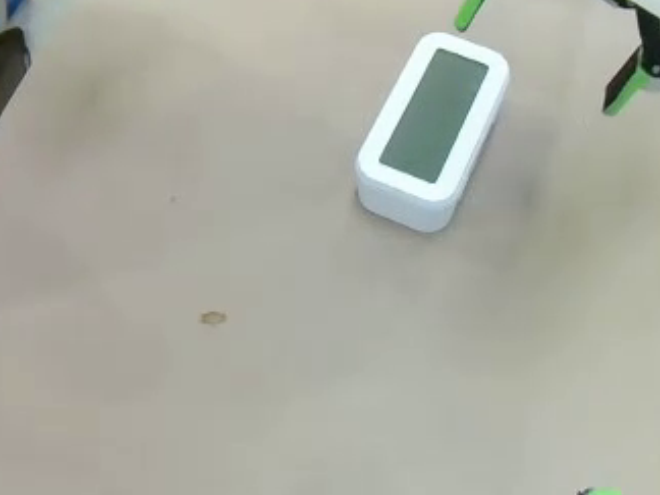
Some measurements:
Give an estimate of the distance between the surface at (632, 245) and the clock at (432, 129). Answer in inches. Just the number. 6.5
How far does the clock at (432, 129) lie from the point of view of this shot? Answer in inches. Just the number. 19.2
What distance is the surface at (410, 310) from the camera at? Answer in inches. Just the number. 19.0
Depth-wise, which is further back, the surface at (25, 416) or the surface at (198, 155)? surface at (198, 155)
